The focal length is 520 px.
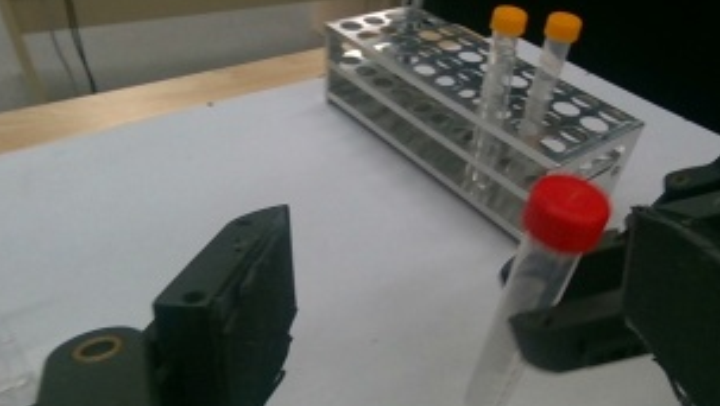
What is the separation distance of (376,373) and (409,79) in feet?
0.698

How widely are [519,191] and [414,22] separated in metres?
0.206

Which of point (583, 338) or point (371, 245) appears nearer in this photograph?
point (583, 338)

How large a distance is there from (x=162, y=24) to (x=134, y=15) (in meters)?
0.911

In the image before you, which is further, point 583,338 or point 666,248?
point 583,338

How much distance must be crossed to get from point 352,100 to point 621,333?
346 millimetres

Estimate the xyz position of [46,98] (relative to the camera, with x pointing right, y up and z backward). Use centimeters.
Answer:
(-88.2, 29.3, -155.9)

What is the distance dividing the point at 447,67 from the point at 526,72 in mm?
59

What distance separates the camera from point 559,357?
14.5 centimetres

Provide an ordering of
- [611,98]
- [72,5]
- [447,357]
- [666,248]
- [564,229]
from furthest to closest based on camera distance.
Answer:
1. [72,5]
2. [611,98]
3. [447,357]
4. [564,229]
5. [666,248]

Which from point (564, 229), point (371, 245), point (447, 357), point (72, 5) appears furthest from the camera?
point (72, 5)

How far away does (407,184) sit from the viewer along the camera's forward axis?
392 mm

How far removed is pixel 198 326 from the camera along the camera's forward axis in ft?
0.226

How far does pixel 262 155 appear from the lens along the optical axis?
41.1 centimetres

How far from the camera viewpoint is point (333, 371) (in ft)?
0.863

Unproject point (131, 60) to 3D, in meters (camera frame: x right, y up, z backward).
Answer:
(-0.845, 0.530, -2.041)

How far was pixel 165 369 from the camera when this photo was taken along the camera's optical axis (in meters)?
0.071

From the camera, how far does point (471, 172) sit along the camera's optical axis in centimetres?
35.9

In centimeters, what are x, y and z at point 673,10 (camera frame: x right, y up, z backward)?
(59.6, 36.6, -94.5)

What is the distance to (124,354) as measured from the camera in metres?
0.067

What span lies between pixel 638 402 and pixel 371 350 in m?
0.143

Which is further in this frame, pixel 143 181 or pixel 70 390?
pixel 143 181

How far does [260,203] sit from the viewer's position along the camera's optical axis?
367 mm
